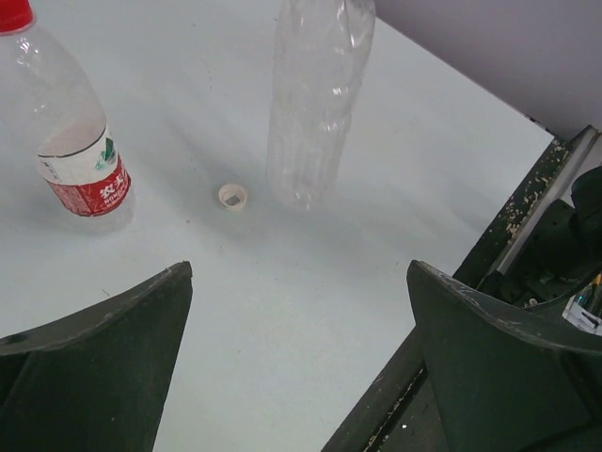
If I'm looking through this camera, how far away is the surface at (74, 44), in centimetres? approximately 49.9 centimeters
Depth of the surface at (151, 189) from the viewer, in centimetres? approximately 40.7 centimeters
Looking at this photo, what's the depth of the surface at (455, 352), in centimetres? approximately 10.4 centimeters
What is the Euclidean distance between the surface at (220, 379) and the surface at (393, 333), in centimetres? approximately 17.5 centimeters
